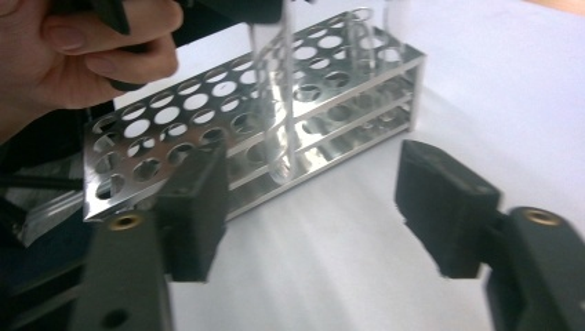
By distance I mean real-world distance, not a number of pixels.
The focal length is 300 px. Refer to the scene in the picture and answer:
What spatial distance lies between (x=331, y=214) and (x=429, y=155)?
5.64 inches

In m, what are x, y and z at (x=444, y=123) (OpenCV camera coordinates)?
(0.133, -0.037, 0.260)

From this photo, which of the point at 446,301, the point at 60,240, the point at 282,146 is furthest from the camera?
the point at 60,240

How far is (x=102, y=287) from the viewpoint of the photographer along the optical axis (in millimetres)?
53

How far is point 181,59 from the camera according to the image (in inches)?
16.35

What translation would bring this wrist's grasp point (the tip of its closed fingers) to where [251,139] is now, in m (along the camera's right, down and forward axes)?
(-0.034, -0.023, 0.078)

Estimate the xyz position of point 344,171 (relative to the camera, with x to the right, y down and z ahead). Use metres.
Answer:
(0.043, 0.005, 0.247)

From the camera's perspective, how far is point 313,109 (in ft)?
0.645

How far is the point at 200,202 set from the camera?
2.97 inches

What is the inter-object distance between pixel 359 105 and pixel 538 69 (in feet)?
0.634

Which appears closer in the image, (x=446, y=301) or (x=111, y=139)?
(x=446, y=301)

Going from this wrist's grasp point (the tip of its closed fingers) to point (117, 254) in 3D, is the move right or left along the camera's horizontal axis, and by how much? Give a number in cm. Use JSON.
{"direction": "left", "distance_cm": 4.4}

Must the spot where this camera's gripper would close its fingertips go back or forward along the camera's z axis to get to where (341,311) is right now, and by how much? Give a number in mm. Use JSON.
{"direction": "forward", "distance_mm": 69}

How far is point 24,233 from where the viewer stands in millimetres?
1138

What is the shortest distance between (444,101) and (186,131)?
0.229 m

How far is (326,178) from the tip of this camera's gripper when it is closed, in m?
0.135

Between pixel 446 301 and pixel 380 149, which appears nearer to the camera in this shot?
pixel 446 301

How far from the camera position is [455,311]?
6.67 inches

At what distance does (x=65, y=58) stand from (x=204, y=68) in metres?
0.236

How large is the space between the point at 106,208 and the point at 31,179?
4.379 feet

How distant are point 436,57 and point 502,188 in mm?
172

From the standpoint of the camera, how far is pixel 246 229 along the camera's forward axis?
0.229m

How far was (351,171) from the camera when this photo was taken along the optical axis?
24.6cm

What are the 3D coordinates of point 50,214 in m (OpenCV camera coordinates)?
(-0.956, 0.195, 1.177)

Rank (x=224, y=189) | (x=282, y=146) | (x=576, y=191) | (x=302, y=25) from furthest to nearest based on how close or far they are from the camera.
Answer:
(x=302, y=25), (x=576, y=191), (x=282, y=146), (x=224, y=189)

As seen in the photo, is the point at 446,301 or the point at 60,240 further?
the point at 60,240

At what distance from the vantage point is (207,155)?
9.0cm
